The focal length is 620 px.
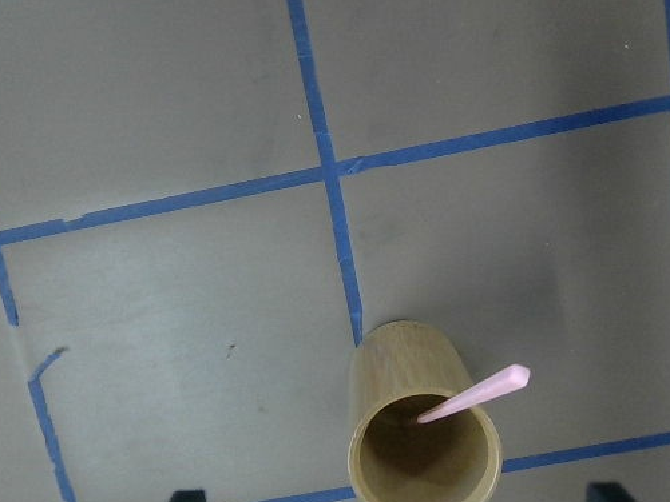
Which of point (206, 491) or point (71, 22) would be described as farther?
point (206, 491)

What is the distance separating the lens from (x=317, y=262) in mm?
438

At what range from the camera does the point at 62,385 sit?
463mm

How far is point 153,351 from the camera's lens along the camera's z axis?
0.455 meters

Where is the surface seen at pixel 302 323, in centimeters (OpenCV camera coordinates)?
(-2.3, 5.3, 44.6)

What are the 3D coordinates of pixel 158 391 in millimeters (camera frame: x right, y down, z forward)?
(-131, 105, 460)

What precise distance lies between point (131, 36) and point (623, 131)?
334 mm

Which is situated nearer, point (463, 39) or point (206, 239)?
point (463, 39)

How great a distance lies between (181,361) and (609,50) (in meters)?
0.366

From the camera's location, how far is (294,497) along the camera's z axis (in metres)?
0.470

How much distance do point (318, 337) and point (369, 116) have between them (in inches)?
6.29

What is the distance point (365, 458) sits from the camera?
35.9 centimetres

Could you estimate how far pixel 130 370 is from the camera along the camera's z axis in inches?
18.03

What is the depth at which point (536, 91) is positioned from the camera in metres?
0.411

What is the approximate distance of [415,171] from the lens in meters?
0.424

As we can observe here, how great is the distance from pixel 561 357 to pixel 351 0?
0.287m

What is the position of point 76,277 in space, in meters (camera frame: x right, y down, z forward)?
(-0.185, 0.019, 0.448)

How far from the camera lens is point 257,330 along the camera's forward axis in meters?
0.449

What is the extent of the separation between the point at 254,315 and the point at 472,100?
21.3 cm

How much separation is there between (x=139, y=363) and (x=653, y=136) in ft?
1.294

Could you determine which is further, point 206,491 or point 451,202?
point 206,491
